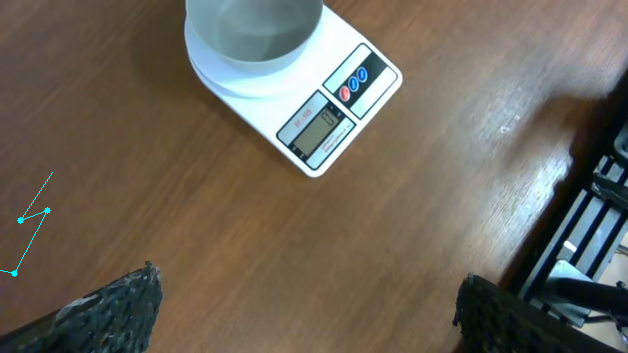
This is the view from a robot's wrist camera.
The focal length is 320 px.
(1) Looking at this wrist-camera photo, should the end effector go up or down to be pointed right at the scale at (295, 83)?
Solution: Looks like up.
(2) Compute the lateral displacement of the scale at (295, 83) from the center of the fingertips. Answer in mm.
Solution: Estimate: 20 millimeters left.
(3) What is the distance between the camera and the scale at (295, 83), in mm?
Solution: The camera is 325 millimeters from the scale at (295, 83).
